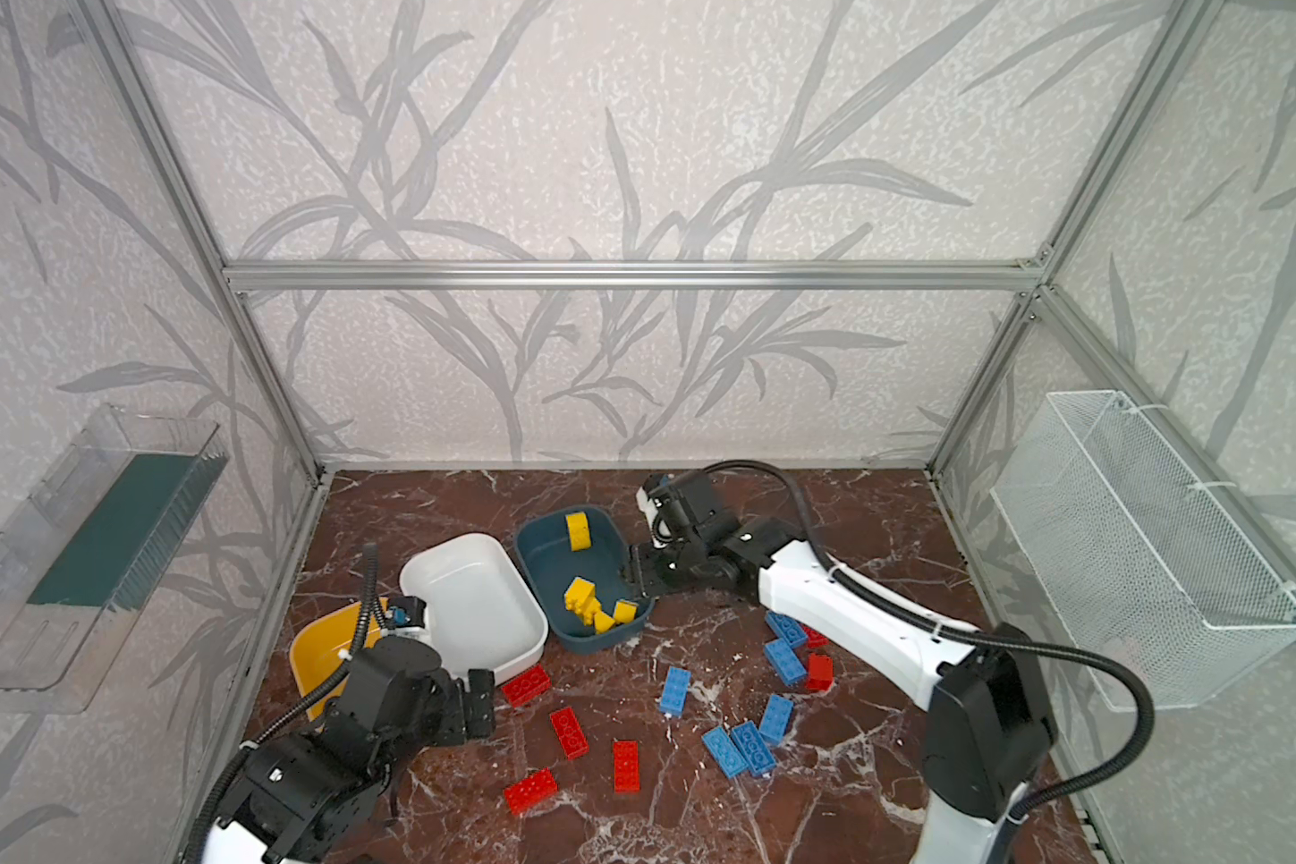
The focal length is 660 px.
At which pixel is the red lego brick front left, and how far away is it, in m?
(537, 787), 0.840 m
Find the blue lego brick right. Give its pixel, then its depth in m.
(775, 722), 0.903 m
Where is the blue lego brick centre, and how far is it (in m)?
(676, 690), 0.935 m
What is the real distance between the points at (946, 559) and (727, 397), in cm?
45.8
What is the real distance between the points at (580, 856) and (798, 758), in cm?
31.4
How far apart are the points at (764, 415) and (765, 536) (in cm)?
61.8
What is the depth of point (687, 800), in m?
0.853
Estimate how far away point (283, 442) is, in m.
1.168
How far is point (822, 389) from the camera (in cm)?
115.5
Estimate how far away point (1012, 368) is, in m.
1.067
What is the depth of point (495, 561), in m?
1.049
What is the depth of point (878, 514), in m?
1.157
